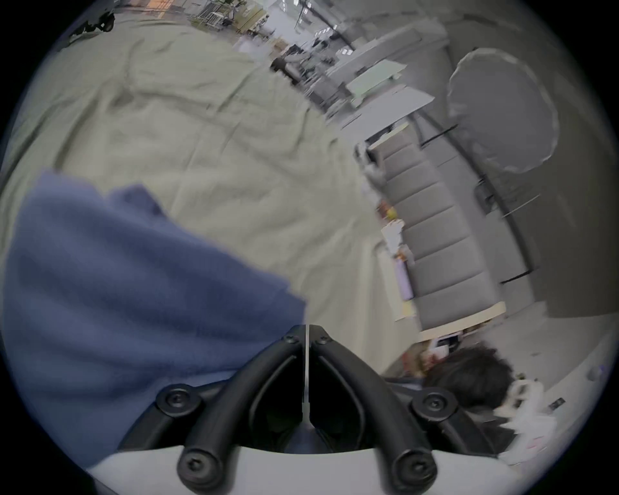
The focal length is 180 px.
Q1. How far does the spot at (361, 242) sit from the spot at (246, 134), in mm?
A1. 323 mm.

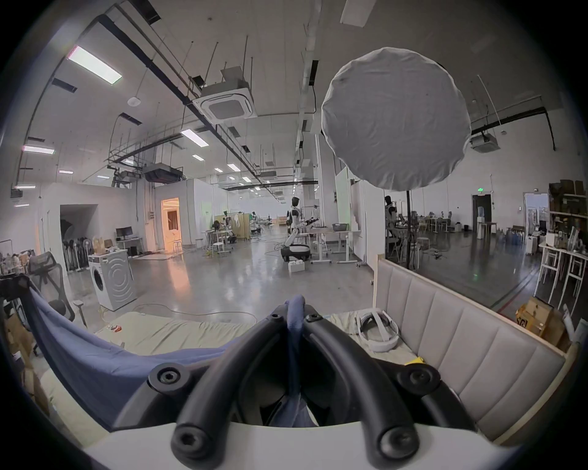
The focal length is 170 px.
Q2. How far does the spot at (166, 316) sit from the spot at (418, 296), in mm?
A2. 2627 mm.

